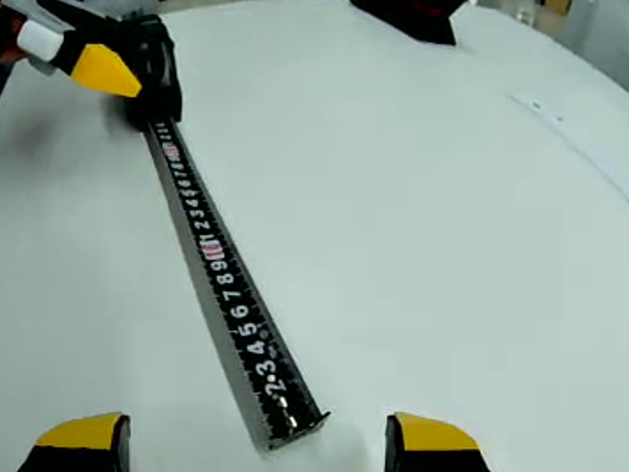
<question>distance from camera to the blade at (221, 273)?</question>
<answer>17.9cm</answer>
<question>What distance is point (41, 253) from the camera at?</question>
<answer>18.3cm</answer>
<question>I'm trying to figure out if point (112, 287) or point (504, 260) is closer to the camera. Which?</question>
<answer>Point (112, 287)</answer>
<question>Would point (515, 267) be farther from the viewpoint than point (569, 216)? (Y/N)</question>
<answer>N</answer>
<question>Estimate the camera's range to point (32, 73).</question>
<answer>36.0cm</answer>
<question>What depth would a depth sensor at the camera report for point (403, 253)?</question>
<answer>21.4cm</answer>
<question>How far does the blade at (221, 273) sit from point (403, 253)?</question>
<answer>10.4cm</answer>
